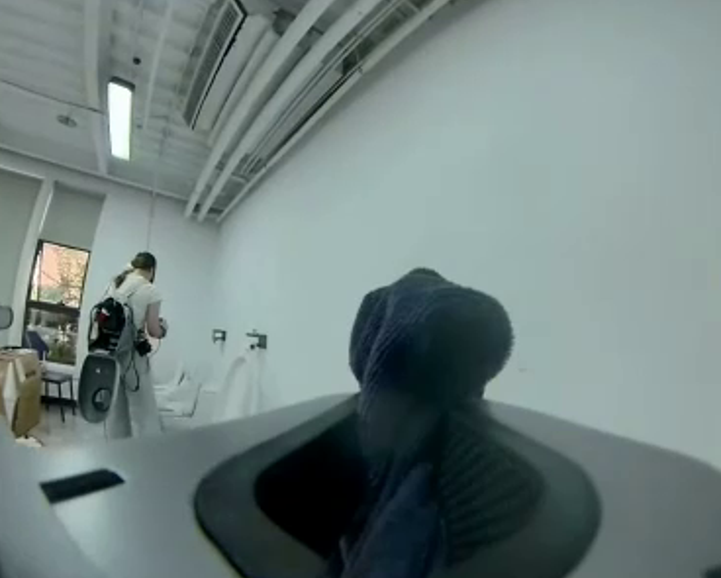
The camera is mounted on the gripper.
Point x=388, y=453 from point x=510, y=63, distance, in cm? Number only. 113.8
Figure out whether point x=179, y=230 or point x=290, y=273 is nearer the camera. point x=290, y=273
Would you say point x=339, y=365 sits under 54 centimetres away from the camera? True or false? False
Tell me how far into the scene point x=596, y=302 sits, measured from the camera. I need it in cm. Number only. 53.2
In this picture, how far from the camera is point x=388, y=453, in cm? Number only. 9.6
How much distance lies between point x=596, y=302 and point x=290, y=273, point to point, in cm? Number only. 154.8
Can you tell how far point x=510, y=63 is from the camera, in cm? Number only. 73.9
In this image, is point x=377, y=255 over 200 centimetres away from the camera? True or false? False
